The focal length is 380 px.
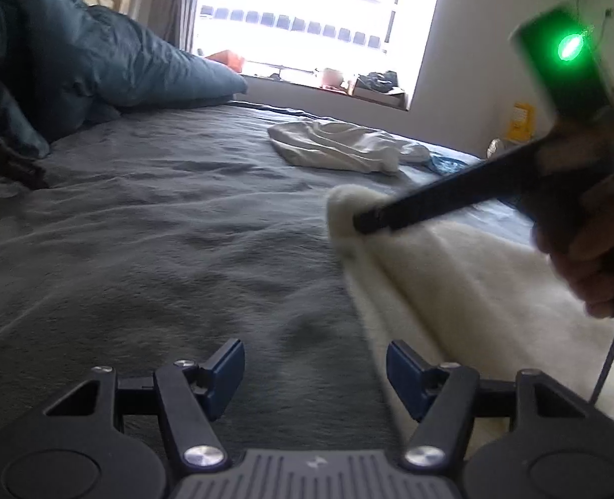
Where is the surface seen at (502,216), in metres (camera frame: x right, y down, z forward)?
(0.383, -0.066, 0.665)

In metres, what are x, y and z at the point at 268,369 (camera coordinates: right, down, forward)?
(-0.021, 0.065, 0.197)

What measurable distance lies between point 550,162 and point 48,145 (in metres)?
0.698

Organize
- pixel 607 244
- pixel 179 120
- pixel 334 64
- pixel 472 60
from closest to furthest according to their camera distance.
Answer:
pixel 607 244 → pixel 179 120 → pixel 472 60 → pixel 334 64

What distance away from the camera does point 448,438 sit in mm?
63

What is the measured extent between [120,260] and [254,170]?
354 millimetres

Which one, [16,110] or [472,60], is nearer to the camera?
[16,110]

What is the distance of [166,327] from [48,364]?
75mm

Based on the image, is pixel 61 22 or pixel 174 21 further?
pixel 174 21

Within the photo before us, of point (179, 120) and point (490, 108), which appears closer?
point (179, 120)

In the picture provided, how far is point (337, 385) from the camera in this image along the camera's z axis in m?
0.196

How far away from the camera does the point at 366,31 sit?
262.8 centimetres

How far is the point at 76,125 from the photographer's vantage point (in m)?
0.607

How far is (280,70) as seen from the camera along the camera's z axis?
2.698 meters

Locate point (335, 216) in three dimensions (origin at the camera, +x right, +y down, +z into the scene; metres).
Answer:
(0.026, -0.029, 0.336)

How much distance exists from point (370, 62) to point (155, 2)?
1723mm

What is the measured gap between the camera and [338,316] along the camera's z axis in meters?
0.253

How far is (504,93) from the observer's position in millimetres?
2158

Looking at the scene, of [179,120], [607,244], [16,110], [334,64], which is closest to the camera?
[607,244]

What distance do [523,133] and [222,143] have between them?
2.152m

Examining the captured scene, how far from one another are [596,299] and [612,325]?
172mm

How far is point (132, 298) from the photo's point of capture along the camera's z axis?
0.222m

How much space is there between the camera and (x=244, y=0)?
241.4cm
